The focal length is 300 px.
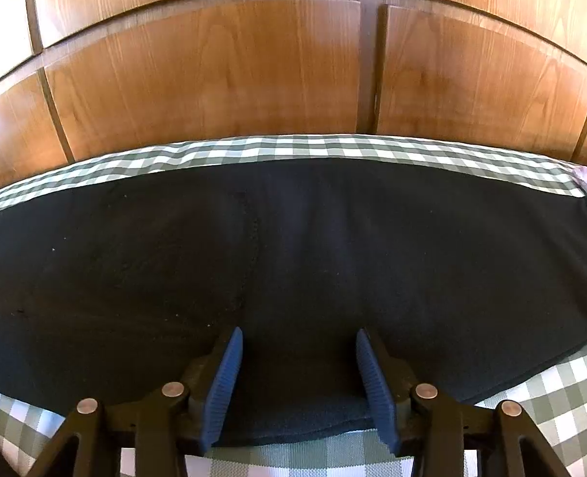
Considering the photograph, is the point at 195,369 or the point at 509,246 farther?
the point at 509,246

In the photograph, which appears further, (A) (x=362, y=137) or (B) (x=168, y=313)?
(A) (x=362, y=137)

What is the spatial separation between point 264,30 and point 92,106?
221 mm

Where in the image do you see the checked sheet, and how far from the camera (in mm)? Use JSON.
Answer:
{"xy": [310, 474], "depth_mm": 88}

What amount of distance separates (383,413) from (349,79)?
0.311 m

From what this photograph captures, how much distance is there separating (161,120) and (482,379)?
0.371 meters

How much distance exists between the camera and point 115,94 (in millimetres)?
275

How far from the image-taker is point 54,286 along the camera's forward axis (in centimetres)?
14.5

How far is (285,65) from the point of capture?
27.7 centimetres

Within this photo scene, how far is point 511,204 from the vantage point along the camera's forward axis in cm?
18.7

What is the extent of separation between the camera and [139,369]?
11.3 centimetres

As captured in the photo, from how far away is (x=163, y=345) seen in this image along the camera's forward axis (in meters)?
0.122

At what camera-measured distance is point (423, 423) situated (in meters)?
0.063

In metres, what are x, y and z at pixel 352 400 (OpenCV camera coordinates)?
(0.024, 0.064, 0.105)

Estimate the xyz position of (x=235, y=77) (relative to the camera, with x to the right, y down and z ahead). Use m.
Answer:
(-0.061, -0.171, 0.283)

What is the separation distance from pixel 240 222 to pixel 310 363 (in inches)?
3.56

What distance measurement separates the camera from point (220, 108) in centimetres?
30.5

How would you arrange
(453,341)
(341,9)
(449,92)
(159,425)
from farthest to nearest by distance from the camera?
1. (449,92)
2. (341,9)
3. (453,341)
4. (159,425)
